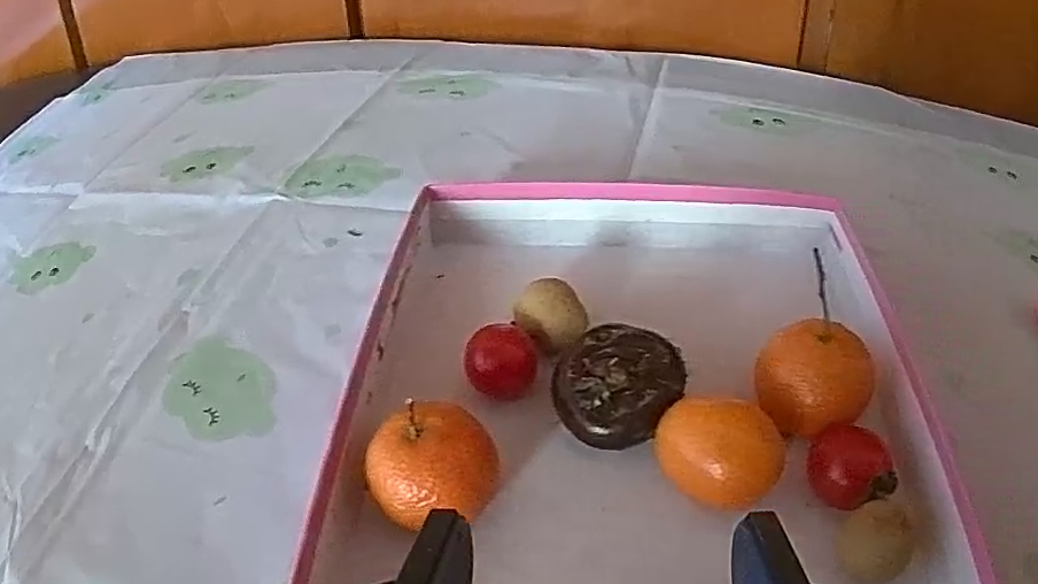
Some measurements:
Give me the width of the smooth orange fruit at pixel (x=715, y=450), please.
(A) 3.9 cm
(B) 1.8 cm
A
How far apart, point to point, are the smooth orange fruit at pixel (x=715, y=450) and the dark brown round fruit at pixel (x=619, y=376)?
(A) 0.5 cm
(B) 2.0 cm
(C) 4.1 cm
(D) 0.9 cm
C
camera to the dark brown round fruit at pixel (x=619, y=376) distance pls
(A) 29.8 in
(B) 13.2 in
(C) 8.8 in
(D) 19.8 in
C
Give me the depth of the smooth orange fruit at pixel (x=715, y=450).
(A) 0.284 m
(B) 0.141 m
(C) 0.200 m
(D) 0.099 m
C
